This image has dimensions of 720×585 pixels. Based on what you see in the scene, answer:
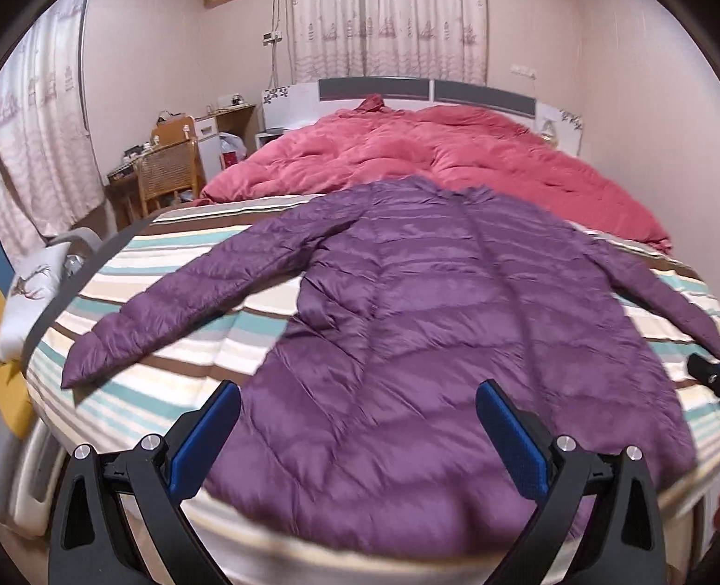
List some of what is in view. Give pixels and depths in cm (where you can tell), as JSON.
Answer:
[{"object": "purple quilted jacket", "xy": [450, 327], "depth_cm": 22.9}, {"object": "striped bed", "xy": [210, 352], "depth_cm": 25.5}, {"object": "sleeve cuff", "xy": [86, 360]}]

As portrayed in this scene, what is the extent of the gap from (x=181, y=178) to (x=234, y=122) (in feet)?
4.659

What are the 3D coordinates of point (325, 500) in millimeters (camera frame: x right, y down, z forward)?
(-19, 117, 129)

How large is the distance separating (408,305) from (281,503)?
19.2cm

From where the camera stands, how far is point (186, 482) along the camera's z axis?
0.056 m

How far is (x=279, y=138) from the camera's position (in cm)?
94.9

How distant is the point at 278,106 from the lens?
204.6 centimetres

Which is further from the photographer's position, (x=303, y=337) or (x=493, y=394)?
(x=303, y=337)

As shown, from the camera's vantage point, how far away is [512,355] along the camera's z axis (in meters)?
0.203

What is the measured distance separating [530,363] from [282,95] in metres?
2.657

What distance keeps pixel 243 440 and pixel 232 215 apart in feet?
1.550

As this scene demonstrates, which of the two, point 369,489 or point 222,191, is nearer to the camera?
point 369,489

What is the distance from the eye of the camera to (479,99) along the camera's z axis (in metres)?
1.795

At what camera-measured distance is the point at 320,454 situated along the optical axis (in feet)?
0.501

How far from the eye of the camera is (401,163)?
746mm

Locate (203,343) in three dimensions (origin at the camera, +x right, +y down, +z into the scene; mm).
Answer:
(-167, 53, 267)

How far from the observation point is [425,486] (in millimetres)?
129

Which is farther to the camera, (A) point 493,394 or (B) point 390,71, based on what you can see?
(B) point 390,71
